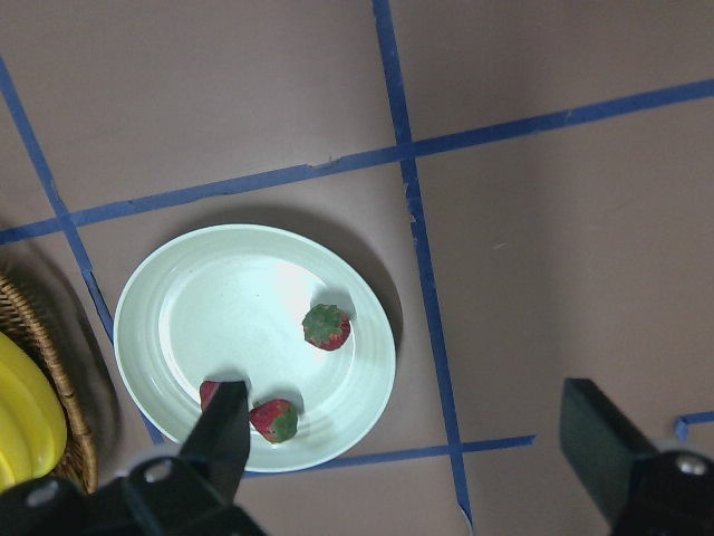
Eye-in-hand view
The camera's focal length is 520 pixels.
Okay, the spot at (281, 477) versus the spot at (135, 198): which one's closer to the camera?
The spot at (135, 198).
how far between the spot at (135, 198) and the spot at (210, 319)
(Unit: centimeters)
9.7 cm.
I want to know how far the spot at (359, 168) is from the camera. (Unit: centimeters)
33.1 cm.
